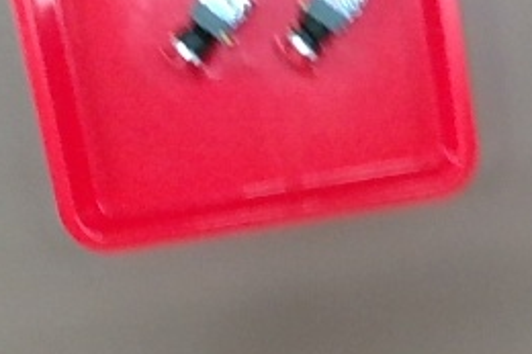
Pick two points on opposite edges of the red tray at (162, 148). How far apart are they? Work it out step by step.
Real size ≈ 33.4 cm
Edges: (34, 91), (459, 16)
Apparent size = √((459 − 34)² + (91 − 16)²) = 432 px
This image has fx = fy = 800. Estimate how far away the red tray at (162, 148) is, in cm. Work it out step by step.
Distance = focal length × real size / apparent size = 800 × 33.4 / 432 = 61.9 cm
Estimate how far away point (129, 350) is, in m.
0.683
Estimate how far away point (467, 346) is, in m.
0.686
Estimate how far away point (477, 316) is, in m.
0.682
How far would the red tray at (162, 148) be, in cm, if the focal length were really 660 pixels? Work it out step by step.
Distance = focal length × real size / apparent size = 660 × 33.4 / 432 = 51.0 cm
